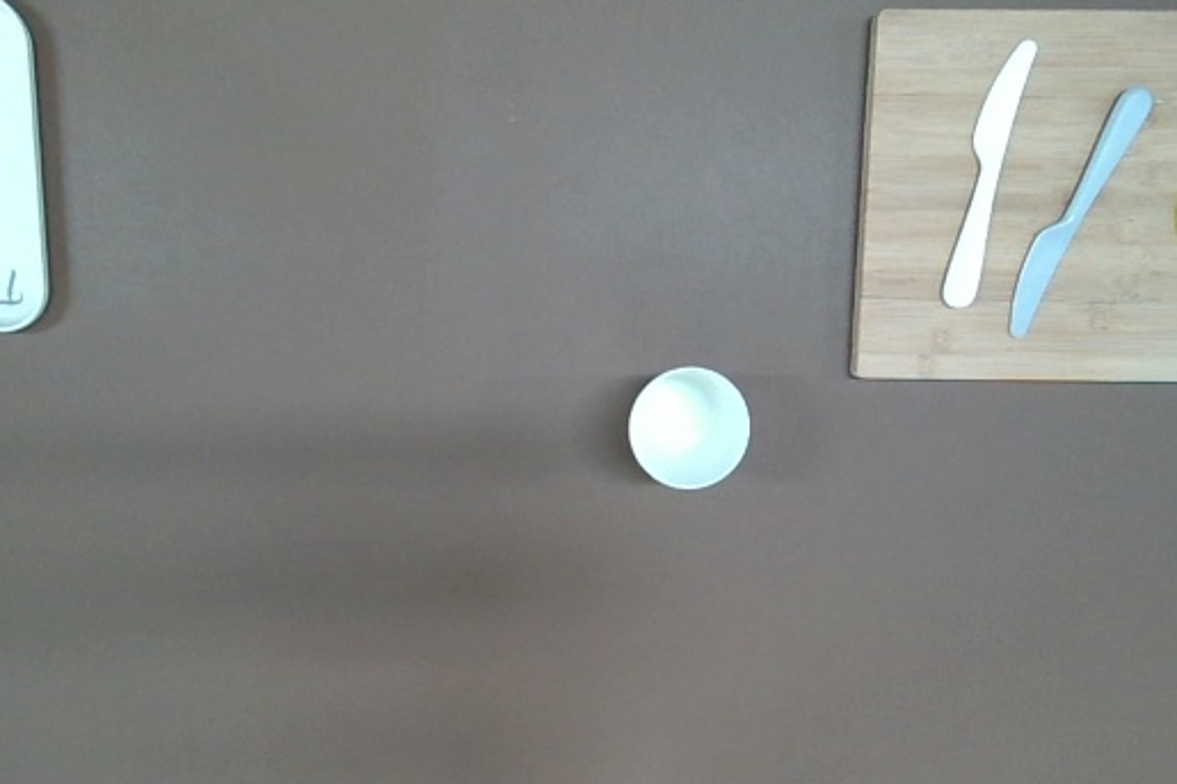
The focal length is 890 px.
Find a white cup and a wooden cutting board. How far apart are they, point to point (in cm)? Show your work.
White cup: pixel (686, 417), depth ≈ 61.5 cm
Wooden cutting board: pixel (1134, 309), depth ≈ 61.2 cm
Difference across the image ≈ 32.2 cm
Depth difference = 61.5 - 61.2 = 0.3 cm
Straight-line distance = √(difference across the image² + depth difference²) = √(32.2² + 0.3²) = 32.2 cm
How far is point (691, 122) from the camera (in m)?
0.598
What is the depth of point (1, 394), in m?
0.633
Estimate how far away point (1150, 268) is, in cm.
60.6
